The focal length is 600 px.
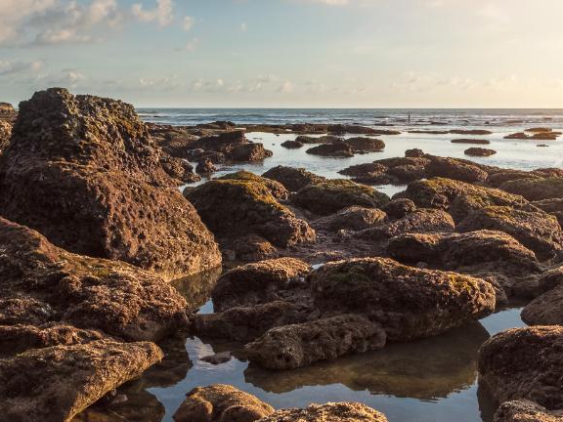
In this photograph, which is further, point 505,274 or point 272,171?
point 272,171

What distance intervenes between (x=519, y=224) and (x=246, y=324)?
8346mm

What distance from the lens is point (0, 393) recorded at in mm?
5775

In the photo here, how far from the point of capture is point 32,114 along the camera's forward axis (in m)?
12.4

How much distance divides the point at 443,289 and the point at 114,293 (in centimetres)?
452

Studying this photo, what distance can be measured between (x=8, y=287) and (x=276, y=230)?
21.7 feet

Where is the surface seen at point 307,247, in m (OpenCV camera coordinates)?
(0.60, 0.85, 13.74)

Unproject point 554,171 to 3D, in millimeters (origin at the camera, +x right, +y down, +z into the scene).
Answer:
(13112, -1901, 27996)

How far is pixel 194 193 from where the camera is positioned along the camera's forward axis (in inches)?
601

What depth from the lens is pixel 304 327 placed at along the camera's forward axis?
7.68 metres

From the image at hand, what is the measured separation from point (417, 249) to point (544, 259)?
331 cm

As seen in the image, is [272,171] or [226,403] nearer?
[226,403]

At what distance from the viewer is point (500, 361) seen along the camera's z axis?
261 inches

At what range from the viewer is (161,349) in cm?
794

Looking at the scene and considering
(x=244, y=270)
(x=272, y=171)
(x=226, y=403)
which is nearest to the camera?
(x=226, y=403)

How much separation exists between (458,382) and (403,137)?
54.8 metres

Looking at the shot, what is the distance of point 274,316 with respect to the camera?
28.0 feet

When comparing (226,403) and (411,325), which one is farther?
(411,325)

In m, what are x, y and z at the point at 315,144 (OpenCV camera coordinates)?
(2.88, -5.70, 50.61)

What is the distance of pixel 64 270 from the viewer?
27.7 feet

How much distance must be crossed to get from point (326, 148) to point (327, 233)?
26.9m

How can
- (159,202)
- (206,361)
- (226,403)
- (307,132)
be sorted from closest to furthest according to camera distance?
(226,403), (206,361), (159,202), (307,132)

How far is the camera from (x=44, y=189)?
1051 centimetres
